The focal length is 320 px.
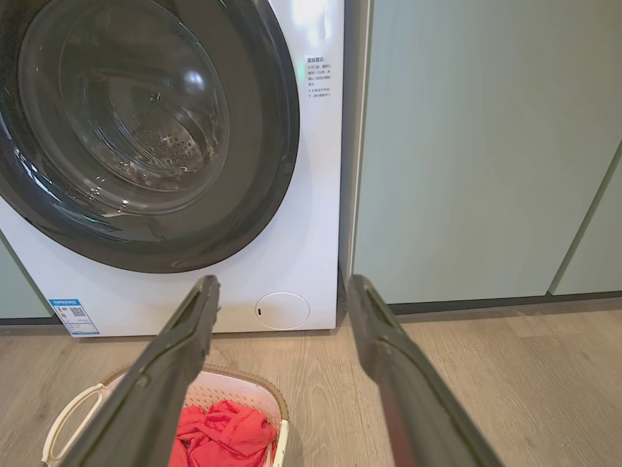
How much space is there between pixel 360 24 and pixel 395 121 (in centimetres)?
13.7

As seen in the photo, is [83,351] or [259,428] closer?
[259,428]

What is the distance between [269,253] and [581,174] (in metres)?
0.541

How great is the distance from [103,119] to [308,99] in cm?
30.2

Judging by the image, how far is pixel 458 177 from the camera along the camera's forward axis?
0.536 m

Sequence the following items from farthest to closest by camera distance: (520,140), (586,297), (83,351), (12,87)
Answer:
(586,297) → (83,351) → (520,140) → (12,87)

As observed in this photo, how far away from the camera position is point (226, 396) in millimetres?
485

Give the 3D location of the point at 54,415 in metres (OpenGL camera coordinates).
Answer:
(-0.496, -0.353, -0.556)

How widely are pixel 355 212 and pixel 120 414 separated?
50.8cm

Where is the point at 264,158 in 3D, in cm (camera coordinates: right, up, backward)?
(-6.5, 10.1, -42.9)

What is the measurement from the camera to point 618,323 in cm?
73.8

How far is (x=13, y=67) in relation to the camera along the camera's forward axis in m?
0.366

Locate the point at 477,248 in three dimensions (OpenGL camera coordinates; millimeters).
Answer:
(307, -27, -624)

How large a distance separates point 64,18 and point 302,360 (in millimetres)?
676

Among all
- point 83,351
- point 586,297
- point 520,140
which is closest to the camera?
point 520,140

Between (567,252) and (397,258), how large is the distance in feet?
1.108

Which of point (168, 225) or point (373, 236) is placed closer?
point (168, 225)

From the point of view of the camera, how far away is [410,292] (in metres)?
0.675

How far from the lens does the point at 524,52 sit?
443 mm

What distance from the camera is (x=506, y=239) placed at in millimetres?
620

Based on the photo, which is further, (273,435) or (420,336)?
(420,336)

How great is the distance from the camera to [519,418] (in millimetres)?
568

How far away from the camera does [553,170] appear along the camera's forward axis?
1.803ft
